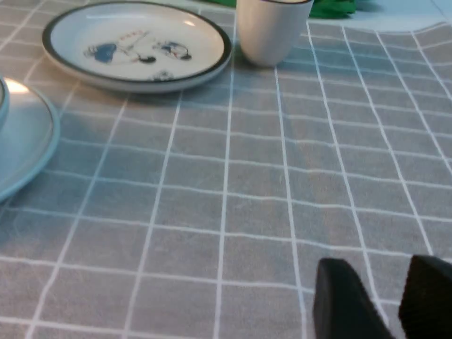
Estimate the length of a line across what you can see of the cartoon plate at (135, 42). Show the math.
Physical span ≈ 18.6 cm
Edge pixels: (44, 47), (231, 47)
Apparent span = 231 - 44 = 187 px
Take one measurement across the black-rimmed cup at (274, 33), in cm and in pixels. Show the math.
Physical span ≈ 6.7 cm
Edge pixels: (236, 33), (301, 33)
Apparent span = 301 - 236 = 65 px
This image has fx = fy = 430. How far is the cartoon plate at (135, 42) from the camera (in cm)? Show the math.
Distance from the camera = focal length · physical span / apparent span = 430 · 18.6 / 187 = 42.8 cm
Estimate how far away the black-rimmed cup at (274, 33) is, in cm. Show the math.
Distance from the camera = focal length · physical span / apparent span = 430 · 6.7 / 65 = 44.3 cm
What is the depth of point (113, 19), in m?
0.495
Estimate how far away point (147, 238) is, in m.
0.280
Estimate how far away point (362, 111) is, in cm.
43.0
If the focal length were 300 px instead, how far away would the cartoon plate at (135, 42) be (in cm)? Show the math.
Distance from the camera = focal length · physical span / apparent span = 300 · 18.6 / 187 = 29.8 cm
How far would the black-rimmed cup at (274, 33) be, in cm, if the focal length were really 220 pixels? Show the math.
Distance from the camera = focal length · physical span / apparent span = 220 · 6.7 / 65 = 22.7 cm
